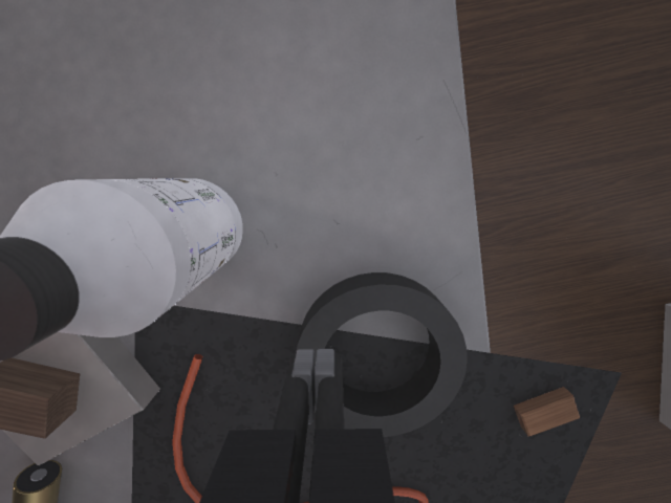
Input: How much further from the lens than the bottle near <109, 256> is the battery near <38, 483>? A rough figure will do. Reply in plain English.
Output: How much farther the battery near <38, 483> is than the bottle near <109, 256> from the camera: 0.13 m.
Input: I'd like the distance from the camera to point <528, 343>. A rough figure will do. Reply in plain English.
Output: From the lens, point <528, 343> is about 1.04 m away.
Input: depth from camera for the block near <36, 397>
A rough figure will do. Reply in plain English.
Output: The block near <36, 397> appears at a camera distance of 0.17 m.
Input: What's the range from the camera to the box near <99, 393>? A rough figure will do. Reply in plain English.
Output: In camera coordinates, the box near <99, 393> has a depth of 0.20 m.
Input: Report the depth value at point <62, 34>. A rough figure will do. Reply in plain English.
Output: Relative to the camera, point <62, 34> sits at a depth of 0.17 m.
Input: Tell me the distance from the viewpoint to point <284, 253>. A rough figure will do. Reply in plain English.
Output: Point <284, 253> has a depth from the camera of 0.20 m.
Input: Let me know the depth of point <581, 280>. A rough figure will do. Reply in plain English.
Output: Looking through the camera, point <581, 280> is about 0.98 m away.
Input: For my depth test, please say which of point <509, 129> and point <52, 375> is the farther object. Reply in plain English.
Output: Comparing how far point <509, 129> and point <52, 375> are from the camera, the farther is point <509, 129>.
